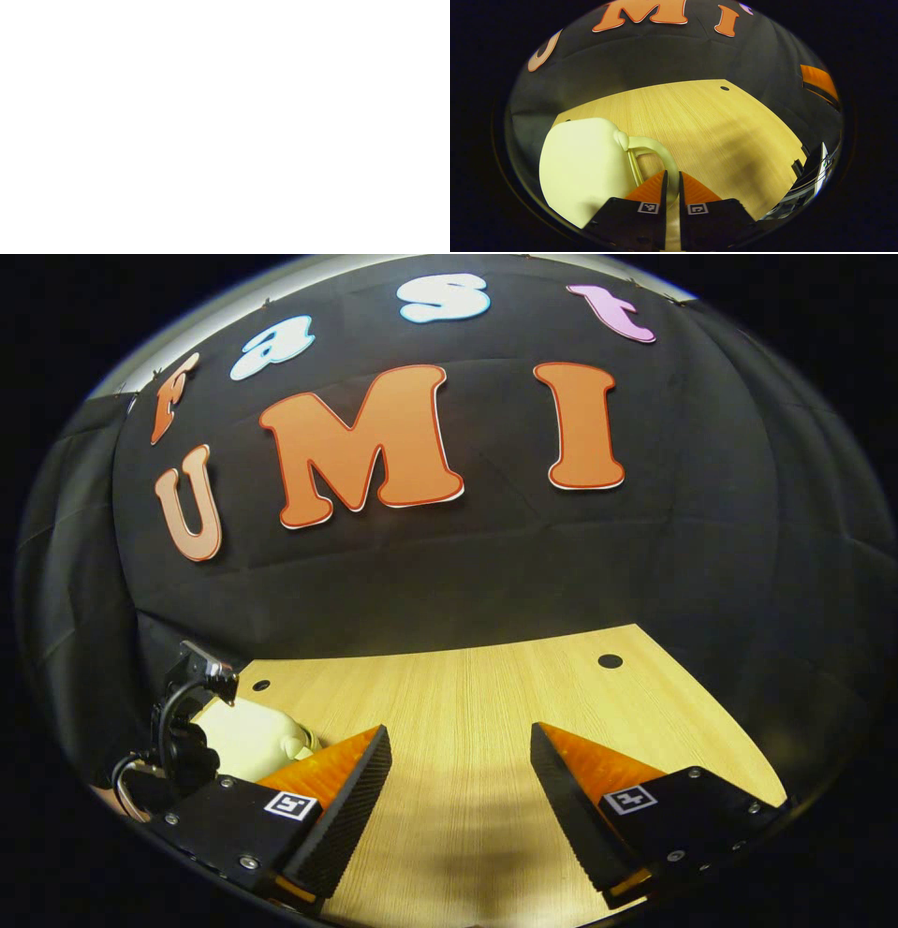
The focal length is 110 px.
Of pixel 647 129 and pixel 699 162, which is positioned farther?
pixel 647 129

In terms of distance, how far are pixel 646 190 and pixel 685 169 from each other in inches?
7.51

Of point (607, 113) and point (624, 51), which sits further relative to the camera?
point (607, 113)

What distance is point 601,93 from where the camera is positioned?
0.442 metres

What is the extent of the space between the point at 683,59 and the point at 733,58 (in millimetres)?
286

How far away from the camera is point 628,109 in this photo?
0.450m

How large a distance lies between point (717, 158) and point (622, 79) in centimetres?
52.5

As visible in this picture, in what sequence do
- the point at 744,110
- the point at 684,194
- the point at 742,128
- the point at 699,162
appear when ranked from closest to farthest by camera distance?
the point at 684,194
the point at 699,162
the point at 742,128
the point at 744,110

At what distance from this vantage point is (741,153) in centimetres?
29.2

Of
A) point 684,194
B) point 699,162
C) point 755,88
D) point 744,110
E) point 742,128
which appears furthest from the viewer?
point 755,88

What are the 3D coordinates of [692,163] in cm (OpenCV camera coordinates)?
(5.0, 10.8, 28.0)

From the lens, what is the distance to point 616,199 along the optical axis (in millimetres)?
65

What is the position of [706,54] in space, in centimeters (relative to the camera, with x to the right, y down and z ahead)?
(17.7, -45.7, 47.3)

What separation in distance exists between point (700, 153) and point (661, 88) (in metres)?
0.438

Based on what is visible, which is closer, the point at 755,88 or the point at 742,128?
the point at 742,128

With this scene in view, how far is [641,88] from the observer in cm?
56.0

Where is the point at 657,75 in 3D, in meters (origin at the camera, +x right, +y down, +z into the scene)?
(-0.080, -0.295, 0.498)

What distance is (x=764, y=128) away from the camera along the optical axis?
36.6 cm

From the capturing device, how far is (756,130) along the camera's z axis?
360 mm

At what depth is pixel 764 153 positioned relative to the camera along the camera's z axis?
0.936 ft

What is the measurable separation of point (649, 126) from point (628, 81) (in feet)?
0.952

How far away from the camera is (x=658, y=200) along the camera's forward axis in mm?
77

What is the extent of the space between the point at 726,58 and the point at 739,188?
67.5cm
